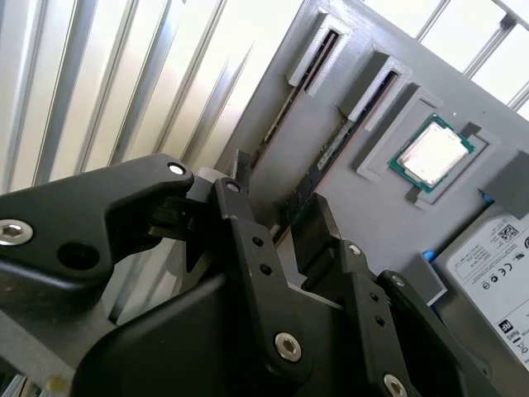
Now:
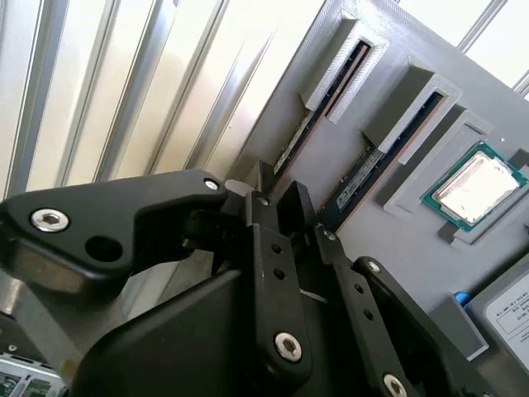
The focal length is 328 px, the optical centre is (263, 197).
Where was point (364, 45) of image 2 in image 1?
[333, 33]
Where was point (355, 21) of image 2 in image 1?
[326, 14]
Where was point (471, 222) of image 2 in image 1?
[430, 183]
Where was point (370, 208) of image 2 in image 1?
[345, 171]
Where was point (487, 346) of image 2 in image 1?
[445, 290]
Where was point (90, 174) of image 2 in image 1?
[111, 144]
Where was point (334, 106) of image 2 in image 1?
[311, 82]
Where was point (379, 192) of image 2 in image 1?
[351, 156]
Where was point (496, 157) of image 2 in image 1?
[447, 127]
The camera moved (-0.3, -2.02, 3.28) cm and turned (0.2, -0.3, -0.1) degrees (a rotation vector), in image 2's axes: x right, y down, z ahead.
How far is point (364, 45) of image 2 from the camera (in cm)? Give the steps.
Match in image 1: (333, 33)
Lens distortion: small
Corrected for the turn = (333, 33) rotated by (-0.2, 0.3, 0.1) degrees = (335, 34)
Disparity in x = 335 - 364 = -29 px
Pixels from centre = 335 - 263 = 72 px
Depth = (focal length * move right - pixels from centre * move ahead) / disparity = (328 * (-0.3) - 72 * 3.28) / (-29) = (-98.4 - 236.16) / (-29) = -334.56 / (-29) = 11.5 cm
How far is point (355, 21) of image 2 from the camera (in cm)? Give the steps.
Match in image 1: (326, 14)
Lens distortion: small
Corrected for the turn = (326, 14) rotated by (-0.2, 0.3, 0.1) degrees = (328, 15)
Disparity in x = 328 - 355 = -27 px
Pixels from centre = 328 - 263 = 65 px
Depth = (focal length * move right - pixels from centre * move ahead) / disparity = (328 * (-0.3) - 65 * 3.28) / (-27) = (-98.4 - 213.2) / (-27) = -311.6 / (-27) = 11.5 cm
